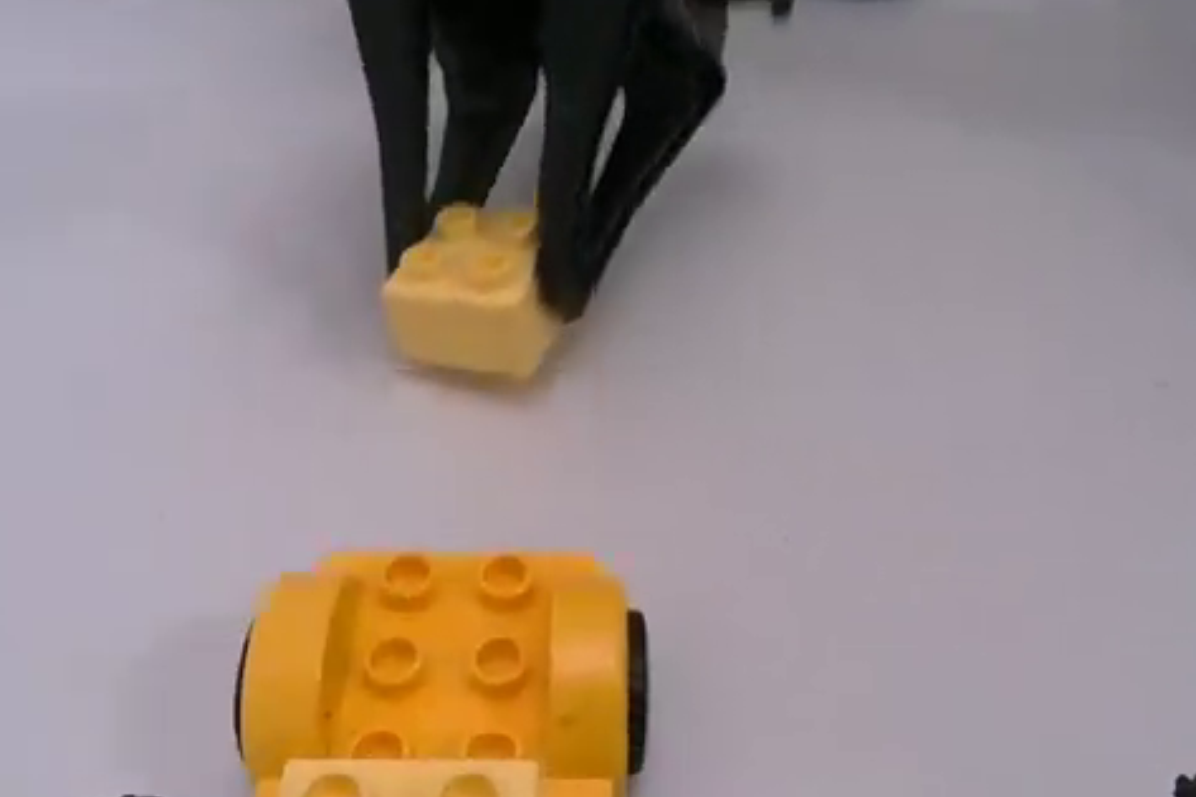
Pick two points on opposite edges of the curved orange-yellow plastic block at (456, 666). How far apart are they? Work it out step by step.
Actual size: about 5.5 cm
Opposite edges: (247, 664), (628, 669)
Size in pixels = sqrt((628 - 247)^2 + (669 - 664)^2) = 381 px
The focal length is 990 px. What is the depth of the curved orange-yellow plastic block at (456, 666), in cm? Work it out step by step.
Distance = focal length * actual size / size in pixels = 990 * 5.5 / 381 = 14.3 cm
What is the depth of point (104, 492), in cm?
20.0
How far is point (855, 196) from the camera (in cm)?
28.7
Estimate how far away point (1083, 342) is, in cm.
24.9
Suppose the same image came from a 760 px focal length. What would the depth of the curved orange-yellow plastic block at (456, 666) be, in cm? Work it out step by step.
Distance = focal length * actual size / size in pixels = 760 * 5.5 / 381 = 11.0 cm
